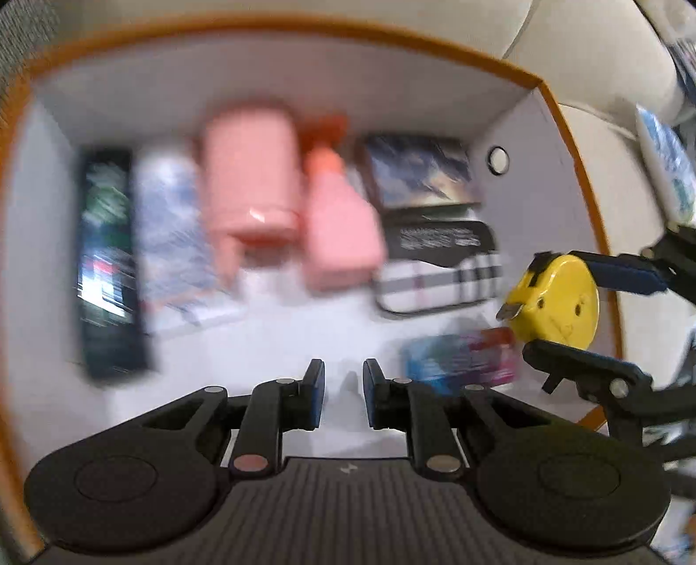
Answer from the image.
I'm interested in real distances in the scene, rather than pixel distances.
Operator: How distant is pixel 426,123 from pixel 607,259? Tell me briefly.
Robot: Just about 5.6 inches.
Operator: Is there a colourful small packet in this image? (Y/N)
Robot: Y
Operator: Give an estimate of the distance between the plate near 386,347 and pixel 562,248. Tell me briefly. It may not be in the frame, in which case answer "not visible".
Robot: not visible
